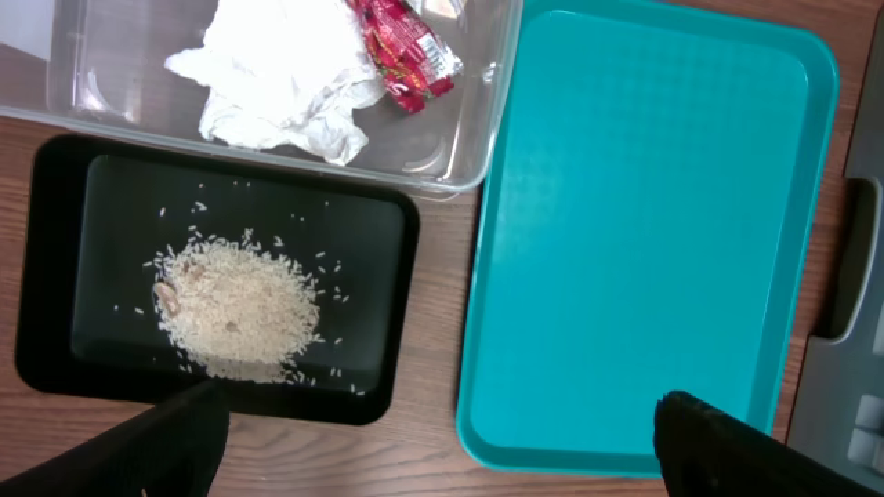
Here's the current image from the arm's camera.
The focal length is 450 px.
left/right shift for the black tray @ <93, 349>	left by 28.5 centimetres
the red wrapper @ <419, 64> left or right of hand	left
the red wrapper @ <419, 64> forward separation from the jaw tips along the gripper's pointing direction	29.8 centimetres
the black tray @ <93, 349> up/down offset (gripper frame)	down by 16.0 centimetres
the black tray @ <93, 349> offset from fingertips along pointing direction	21.6 centimetres
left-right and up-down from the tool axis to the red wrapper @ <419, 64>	left by 1.9 centimetres, up by 4.9 centimetres
